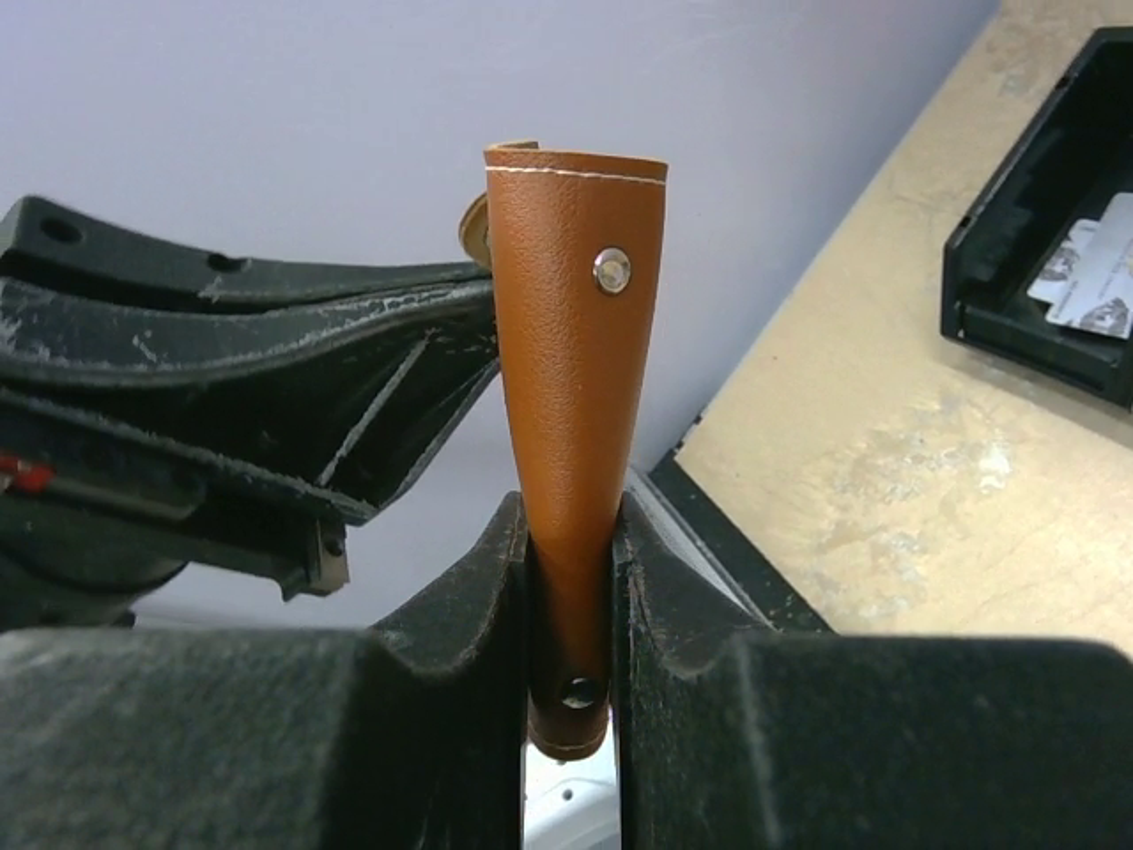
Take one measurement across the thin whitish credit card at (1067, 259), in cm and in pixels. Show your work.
Physical size ≈ 5.5 cm
Endpoints: (1039, 300), (1094, 221)
Size in pixels = sqrt((1094 - 1039)^2 + (300 - 221)^2) = 96 px
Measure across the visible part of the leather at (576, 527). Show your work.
Physical size ≈ 10.1 cm
Endpoints: (576, 153), (576, 758)
Size in pixels = 758 - 153 = 605 px
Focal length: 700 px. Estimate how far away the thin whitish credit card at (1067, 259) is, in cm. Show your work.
Distance = focal length * physical size / size in pixels = 700 * 5.5 / 96 = 40.1 cm
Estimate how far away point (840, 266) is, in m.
0.573
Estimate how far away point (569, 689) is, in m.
0.118
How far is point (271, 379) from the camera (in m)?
0.163
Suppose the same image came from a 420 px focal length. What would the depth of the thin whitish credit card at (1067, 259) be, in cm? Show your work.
Distance = focal length * physical size / size in pixels = 420 * 5.5 / 96 = 24.1 cm
